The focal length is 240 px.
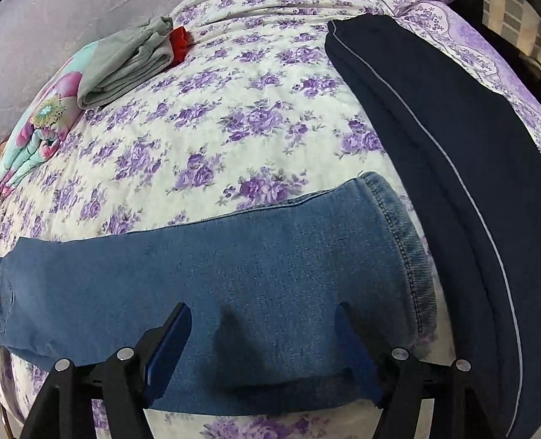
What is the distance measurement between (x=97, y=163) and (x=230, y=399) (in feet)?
1.16

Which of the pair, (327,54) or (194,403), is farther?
(327,54)

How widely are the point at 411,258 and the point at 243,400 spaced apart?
0.433 ft

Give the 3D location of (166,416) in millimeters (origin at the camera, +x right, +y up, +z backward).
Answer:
(-77, -145, -119)

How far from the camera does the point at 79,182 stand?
277 millimetres

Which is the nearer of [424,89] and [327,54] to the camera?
[424,89]

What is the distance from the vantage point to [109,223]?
215 mm

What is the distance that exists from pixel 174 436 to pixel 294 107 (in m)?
0.33

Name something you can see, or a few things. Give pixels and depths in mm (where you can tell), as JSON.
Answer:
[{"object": "grey folded garment", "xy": [126, 73], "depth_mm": 357}, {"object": "bed", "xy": [255, 108], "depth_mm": 252}, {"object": "dark navy garment", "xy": [468, 197]}]

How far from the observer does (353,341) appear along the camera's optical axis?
83 millimetres

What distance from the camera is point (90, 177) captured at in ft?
0.89

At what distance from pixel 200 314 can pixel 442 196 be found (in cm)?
20.3

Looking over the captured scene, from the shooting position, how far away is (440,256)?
0.14m

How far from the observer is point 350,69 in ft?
0.83

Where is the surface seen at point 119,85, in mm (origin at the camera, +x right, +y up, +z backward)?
(-318, 299, -377)

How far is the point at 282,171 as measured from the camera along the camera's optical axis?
0.20m

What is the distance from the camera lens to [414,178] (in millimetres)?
173

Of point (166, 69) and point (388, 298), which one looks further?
point (166, 69)
